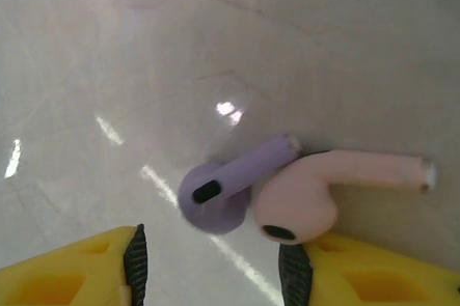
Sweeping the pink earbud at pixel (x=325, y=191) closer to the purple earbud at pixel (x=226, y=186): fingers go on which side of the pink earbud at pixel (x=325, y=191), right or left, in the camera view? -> right
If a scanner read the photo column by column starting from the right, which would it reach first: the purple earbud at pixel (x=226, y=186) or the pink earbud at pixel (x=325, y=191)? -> the pink earbud
